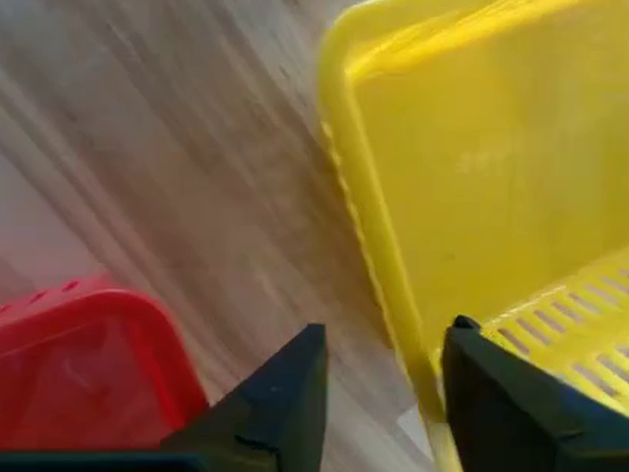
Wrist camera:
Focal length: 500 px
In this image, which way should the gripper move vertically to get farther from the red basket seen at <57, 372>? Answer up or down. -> Up
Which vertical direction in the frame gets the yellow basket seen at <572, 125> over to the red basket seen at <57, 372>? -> Down
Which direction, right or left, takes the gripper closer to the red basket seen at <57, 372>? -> Left
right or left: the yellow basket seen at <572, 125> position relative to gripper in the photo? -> Right
